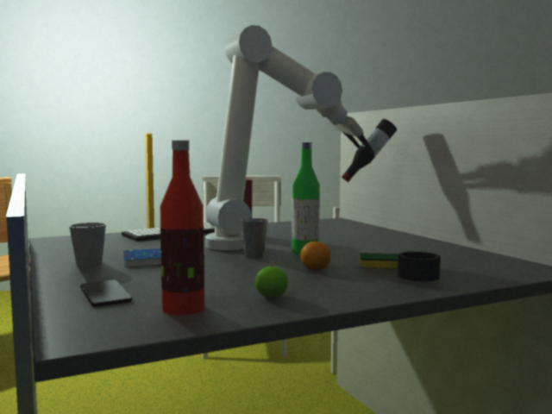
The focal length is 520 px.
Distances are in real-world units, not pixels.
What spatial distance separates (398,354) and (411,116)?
32.68 inches

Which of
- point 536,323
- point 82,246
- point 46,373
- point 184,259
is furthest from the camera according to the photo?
point 536,323

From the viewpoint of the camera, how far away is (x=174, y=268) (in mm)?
897

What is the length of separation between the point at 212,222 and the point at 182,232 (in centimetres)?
60.7

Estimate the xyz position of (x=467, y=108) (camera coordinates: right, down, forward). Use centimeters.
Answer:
(55.1, -28.5, 151.0)

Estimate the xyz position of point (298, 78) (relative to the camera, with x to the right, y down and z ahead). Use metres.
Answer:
(0.064, -0.360, 1.470)

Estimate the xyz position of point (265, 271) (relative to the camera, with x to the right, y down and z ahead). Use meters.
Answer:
(-0.021, 0.123, 1.000)

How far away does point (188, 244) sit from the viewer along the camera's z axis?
896mm

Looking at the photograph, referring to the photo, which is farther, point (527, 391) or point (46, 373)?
point (527, 391)

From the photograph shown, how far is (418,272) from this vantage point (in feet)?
3.73

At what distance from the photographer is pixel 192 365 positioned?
242.4cm

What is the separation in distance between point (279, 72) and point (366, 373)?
122.2 cm

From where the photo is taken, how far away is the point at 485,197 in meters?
1.47

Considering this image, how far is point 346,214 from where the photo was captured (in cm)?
211.1

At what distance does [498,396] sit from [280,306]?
0.86 metres

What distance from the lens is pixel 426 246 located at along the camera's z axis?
1539mm

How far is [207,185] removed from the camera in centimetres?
278.0

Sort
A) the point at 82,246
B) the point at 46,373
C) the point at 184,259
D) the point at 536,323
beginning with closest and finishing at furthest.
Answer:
the point at 46,373
the point at 184,259
the point at 82,246
the point at 536,323

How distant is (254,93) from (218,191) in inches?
11.52

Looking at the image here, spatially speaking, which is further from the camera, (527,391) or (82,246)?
(527,391)

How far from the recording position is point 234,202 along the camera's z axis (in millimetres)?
1453

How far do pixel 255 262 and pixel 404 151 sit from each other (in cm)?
74.0

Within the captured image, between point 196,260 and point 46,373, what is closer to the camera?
point 46,373
